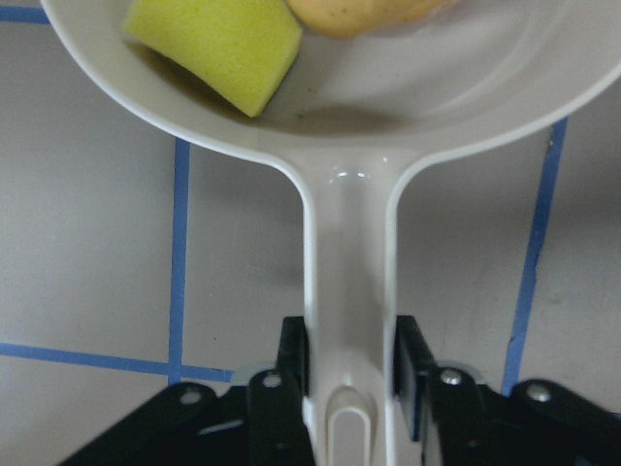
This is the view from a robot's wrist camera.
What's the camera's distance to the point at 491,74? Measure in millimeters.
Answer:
roughly 190 millimeters
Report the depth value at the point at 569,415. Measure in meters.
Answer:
roughly 0.096 meters
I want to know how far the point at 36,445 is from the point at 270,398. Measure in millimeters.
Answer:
roughly 342 millimeters
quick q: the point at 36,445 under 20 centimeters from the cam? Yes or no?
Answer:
no
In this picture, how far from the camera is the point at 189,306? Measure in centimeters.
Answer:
roughly 31.9 centimeters
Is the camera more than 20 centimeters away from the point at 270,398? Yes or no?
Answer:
no
